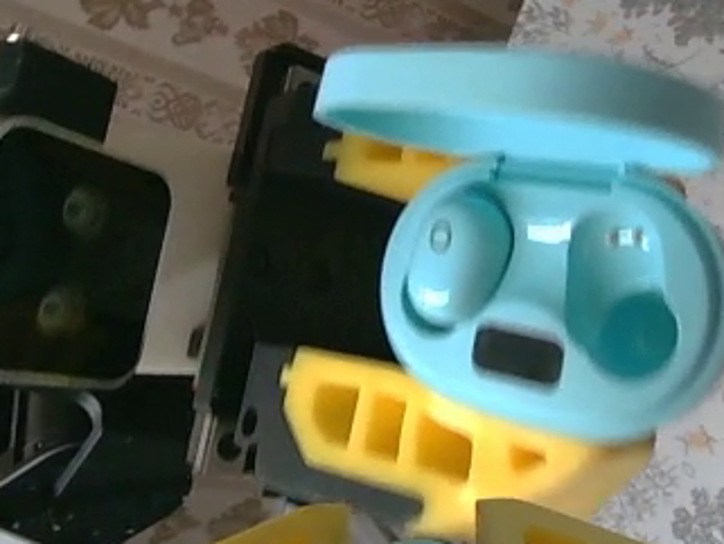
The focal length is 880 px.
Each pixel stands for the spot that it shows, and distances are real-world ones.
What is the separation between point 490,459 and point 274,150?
81 millimetres

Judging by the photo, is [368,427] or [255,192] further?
[255,192]

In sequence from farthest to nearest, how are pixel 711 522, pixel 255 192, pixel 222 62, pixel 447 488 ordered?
pixel 222 62, pixel 711 522, pixel 255 192, pixel 447 488

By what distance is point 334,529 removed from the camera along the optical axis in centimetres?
8.5

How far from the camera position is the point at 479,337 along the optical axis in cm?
13.8

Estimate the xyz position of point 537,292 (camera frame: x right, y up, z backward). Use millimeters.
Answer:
(27, -3, -133)

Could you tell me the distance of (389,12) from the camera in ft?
2.440

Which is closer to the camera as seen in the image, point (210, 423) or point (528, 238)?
point (528, 238)

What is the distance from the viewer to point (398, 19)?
748 mm

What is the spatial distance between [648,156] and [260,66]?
0.111 metres

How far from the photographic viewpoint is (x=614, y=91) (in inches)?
3.84

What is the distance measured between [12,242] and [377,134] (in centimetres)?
6.1

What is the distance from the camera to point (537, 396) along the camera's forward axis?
132 millimetres

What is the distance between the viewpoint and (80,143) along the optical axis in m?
0.152

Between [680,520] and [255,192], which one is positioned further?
[680,520]

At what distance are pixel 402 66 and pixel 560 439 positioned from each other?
62mm

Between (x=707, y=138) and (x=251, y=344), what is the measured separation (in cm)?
10.9

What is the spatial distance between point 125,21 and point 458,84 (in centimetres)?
61.1

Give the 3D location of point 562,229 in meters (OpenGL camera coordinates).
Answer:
(0.031, 0.007, -0.133)

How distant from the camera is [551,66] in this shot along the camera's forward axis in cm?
9.9

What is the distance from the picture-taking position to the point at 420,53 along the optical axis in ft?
0.357

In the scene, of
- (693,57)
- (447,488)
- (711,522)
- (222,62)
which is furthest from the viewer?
(222,62)

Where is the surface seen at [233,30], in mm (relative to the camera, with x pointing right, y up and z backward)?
(-102, 193, -695)
